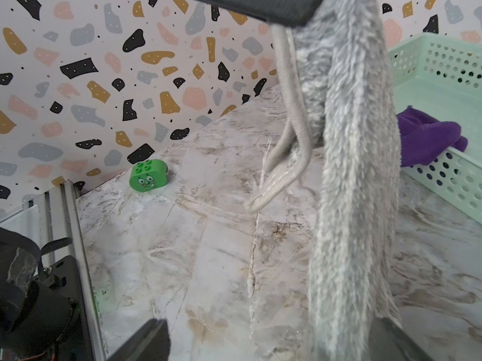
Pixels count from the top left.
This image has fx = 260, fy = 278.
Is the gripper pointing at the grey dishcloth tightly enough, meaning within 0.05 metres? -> nope
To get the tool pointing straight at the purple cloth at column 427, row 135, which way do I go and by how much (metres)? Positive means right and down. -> +0.182, -0.001
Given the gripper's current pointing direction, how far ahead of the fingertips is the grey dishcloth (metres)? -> 0.051
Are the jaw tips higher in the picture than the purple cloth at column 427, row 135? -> nope
